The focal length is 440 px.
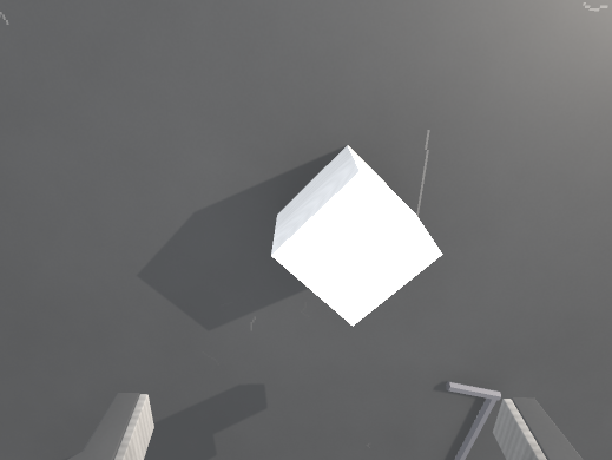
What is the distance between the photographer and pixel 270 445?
0.637ft

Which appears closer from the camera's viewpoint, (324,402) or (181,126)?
(181,126)

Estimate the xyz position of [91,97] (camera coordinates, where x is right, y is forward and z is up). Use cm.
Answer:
(-6.8, 13.7, 4.2)

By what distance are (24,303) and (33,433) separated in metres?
0.071

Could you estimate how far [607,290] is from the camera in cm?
16.5

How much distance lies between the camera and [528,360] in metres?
0.177

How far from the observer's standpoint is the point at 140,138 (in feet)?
0.467

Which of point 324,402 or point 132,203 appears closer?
point 132,203

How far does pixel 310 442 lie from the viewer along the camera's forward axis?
0.194 meters

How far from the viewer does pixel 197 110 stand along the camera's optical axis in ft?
0.457

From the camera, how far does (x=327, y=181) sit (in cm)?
13.2

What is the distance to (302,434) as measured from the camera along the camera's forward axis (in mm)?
192

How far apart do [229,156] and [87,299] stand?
3.17 inches

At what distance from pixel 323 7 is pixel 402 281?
0.081m

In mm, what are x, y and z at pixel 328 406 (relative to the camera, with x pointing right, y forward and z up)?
(9, 186, -75)

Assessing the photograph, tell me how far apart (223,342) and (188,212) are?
2.19 inches
